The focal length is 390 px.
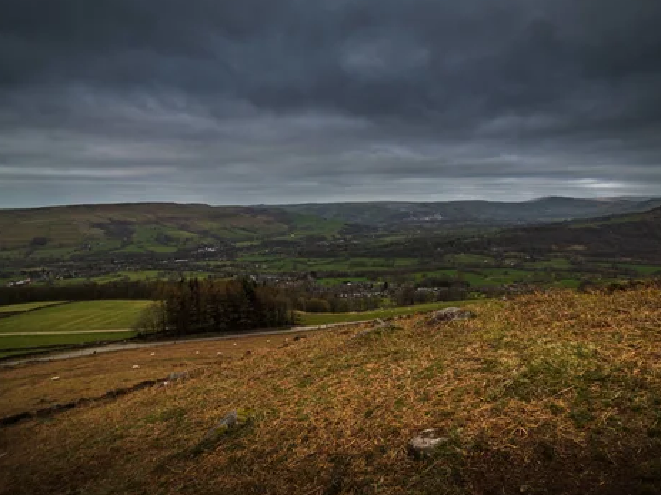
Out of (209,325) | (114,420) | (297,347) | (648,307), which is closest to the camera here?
(648,307)

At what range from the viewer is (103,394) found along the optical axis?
21.9 metres

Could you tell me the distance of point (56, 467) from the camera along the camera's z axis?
9515 mm

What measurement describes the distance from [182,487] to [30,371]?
145 feet

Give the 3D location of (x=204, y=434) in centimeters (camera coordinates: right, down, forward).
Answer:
(-253, 382, 810)

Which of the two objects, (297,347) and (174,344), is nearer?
(297,347)

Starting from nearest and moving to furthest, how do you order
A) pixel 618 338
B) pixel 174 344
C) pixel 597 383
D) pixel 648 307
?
pixel 597 383
pixel 618 338
pixel 648 307
pixel 174 344

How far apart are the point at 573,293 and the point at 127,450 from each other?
12.2 m

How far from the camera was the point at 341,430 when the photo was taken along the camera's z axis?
6.36 meters

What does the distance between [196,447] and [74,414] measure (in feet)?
37.4

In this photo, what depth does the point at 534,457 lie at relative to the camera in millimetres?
4394

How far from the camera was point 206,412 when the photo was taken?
9.47 meters

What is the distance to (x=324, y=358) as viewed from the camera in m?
10.9

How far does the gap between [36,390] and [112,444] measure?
84.0ft

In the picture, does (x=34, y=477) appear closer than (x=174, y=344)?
Yes

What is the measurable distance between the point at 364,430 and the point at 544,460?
8.70 ft

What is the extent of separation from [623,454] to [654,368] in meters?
2.04

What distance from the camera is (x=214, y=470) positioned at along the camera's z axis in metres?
6.51

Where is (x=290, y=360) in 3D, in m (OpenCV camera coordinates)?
(-1.21, 3.54, 12.22)

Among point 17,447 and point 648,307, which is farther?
point 17,447

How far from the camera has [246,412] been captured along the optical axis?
26.9 ft

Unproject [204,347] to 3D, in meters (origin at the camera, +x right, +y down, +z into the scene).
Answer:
(-14.82, 12.01, 47.31)

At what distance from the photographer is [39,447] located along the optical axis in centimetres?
1183
